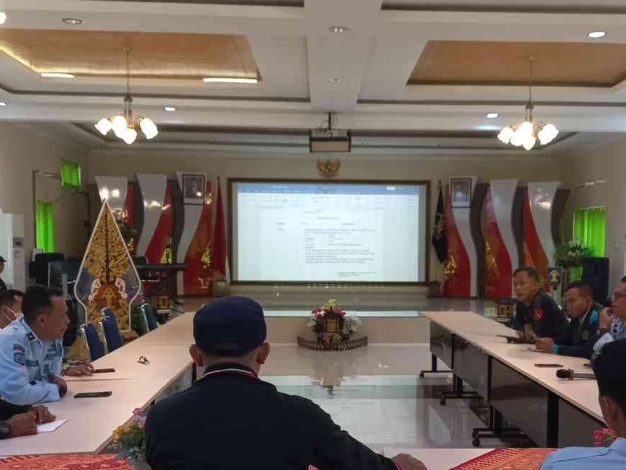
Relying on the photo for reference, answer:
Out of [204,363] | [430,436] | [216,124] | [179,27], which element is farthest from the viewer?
[216,124]

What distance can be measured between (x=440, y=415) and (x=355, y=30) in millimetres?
3356

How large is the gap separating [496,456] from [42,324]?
2.20 meters

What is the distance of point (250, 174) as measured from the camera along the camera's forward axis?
1619cm

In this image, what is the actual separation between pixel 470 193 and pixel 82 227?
7901 mm

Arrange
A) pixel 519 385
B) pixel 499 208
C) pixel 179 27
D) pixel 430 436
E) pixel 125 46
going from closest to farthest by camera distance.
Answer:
pixel 519 385 → pixel 430 436 → pixel 179 27 → pixel 125 46 → pixel 499 208

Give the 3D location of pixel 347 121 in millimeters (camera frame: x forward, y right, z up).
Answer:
(11007, 509, 1618)

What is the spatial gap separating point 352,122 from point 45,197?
556 cm

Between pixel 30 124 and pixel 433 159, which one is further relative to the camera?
pixel 433 159

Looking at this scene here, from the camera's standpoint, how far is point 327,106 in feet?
33.7

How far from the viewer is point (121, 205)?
14.6 meters

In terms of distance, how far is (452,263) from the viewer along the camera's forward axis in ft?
50.1

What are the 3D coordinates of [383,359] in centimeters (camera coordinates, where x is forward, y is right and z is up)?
(933, 89, -157)

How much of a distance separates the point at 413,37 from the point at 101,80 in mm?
4543

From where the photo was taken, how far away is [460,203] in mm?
15262

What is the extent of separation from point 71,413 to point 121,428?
42.4 inches

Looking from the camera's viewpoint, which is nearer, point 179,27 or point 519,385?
point 519,385

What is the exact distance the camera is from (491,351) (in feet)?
17.2

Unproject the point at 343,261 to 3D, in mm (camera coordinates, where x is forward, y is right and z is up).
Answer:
(15182, 632, -539)

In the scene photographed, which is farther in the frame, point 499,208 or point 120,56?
point 499,208

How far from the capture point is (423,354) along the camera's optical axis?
9.75 meters

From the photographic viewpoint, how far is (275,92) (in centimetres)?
977

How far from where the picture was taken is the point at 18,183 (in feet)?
39.5
